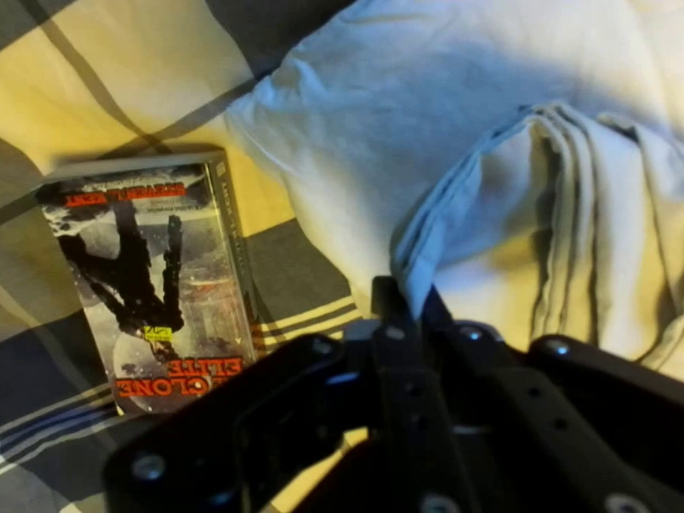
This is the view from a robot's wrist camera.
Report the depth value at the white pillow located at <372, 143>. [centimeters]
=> 23.6 centimeters
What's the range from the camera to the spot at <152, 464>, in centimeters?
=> 8.3 centimeters
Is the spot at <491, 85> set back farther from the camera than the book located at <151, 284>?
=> no
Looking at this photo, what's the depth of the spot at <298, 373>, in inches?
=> 4.3 inches
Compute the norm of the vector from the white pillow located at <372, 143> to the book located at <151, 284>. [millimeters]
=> 166 millimeters
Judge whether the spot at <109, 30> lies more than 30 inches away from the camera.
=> no
